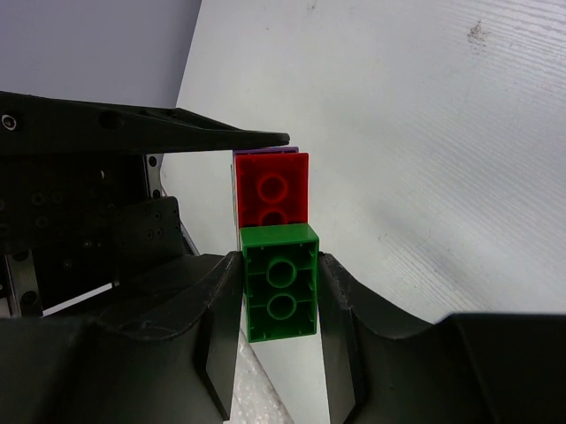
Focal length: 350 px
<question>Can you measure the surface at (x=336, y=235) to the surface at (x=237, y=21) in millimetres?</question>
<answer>The real-world distance between the surface at (x=336, y=235) and the surface at (x=237, y=21) is approximately 350 millimeters.</answer>
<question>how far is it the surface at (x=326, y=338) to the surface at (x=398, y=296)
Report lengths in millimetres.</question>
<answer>Measured point to point, the surface at (x=326, y=338) and the surface at (x=398, y=296) are 217 millimeters apart.</answer>
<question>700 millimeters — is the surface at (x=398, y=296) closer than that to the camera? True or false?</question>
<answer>True.</answer>
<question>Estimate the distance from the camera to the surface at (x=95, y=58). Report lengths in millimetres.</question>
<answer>The depth of the surface at (x=95, y=58) is 596 millimeters.</answer>
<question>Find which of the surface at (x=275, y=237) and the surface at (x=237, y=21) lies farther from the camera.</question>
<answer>For the surface at (x=275, y=237) versus the surface at (x=237, y=21), the deeper object is the surface at (x=237, y=21).</answer>
